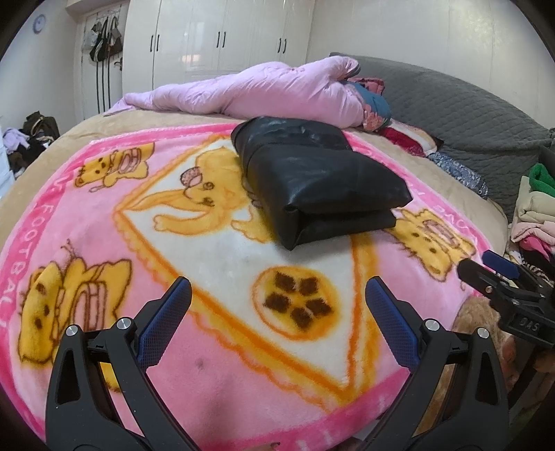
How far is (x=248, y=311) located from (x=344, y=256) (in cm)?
14.3

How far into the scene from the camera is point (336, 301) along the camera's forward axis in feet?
0.70

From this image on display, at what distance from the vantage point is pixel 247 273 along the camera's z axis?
0.23 metres

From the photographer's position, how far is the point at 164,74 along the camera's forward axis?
1.81 metres

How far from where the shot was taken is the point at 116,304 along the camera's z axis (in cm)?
16.7

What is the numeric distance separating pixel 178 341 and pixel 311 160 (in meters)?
0.27

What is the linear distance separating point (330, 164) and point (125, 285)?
0.968 ft

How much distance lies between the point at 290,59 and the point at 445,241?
2.98 meters

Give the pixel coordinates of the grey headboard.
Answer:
(461, 108)

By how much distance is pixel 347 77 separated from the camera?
1027 mm

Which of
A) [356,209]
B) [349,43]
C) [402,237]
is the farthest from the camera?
[349,43]

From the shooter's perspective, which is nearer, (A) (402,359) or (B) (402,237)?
(A) (402,359)

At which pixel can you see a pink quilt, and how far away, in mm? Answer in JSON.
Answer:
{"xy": [264, 90], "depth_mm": 782}

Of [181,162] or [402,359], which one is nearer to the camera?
[402,359]

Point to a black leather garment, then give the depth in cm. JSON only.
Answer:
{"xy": [319, 180], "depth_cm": 25.1}

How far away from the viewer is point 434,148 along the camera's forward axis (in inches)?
38.63

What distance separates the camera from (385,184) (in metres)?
0.27

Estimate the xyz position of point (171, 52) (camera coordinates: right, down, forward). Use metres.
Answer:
(-1.224, -1.959, 1.666)

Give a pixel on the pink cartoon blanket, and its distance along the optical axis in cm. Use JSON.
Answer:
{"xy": [104, 215], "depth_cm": 27.0}

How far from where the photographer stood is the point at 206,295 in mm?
201

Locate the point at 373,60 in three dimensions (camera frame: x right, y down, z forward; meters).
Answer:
(0.860, -1.430, 1.364)
